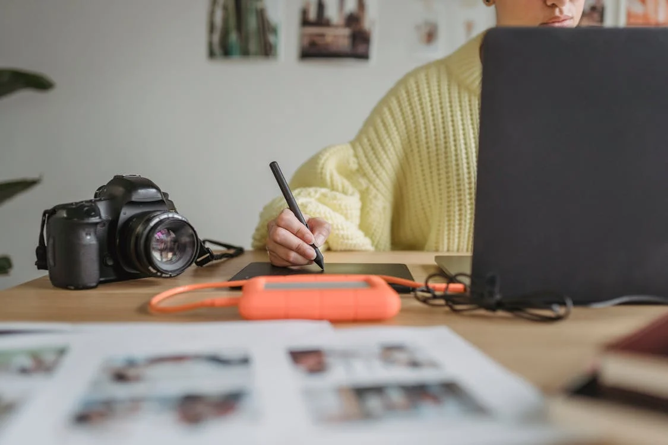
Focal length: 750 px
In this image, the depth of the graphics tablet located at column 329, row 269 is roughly 82.5 cm.
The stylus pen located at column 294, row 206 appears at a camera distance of 85.5 cm.
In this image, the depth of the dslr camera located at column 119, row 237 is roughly 74.9 cm.
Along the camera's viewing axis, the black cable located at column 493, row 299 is 63.3 cm out.
